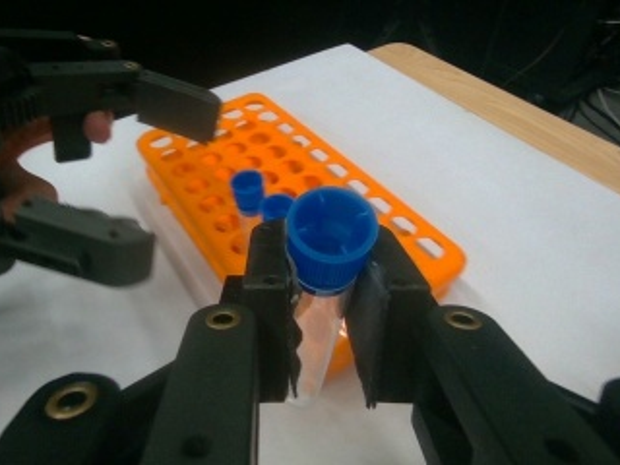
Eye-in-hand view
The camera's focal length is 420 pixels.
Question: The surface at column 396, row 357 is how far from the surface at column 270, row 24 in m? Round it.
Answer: 1.27m

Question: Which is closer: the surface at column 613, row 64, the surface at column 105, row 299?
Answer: The surface at column 105, row 299

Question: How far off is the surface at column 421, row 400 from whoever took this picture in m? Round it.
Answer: 0.07m

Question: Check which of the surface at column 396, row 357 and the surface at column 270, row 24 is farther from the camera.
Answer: The surface at column 270, row 24

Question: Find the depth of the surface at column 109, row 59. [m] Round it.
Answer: 0.19m

